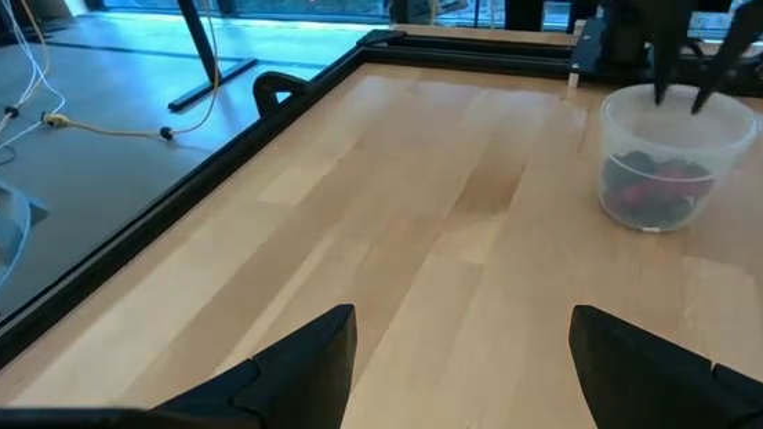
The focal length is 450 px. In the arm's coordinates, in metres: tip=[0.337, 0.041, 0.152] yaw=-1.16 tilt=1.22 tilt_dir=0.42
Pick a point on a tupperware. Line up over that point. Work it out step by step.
Tupperware: pixel (678, 126)
Where the gripper would land: below the image
Offset right in the image ~ 0.203 m
Offset up in the image ~ 0.274 m
Image right, in the arm's axes = (cos(yaw), sin(yaw)) = (cos(-1.16), sin(-1.16)) = (0.399, -0.917)
Image up, in the arm's axes = (-sin(yaw), cos(yaw)) = (0.917, 0.399)
Move = offset right * image right + offset up * image up = 0.203 * (0.399, -0.917) + 0.274 * (0.917, 0.399) = (0.332, -0.077) m
New position = tip + move = (0.337, 0.041) + (0.332, -0.077) = (0.669, -0.036) m
Distance to move = sqrt(0.332**2 + (-0.077)**2) = 0.341 m
Lined up before moving (within 0.02 m)? 0.341 >= 0.02, so no
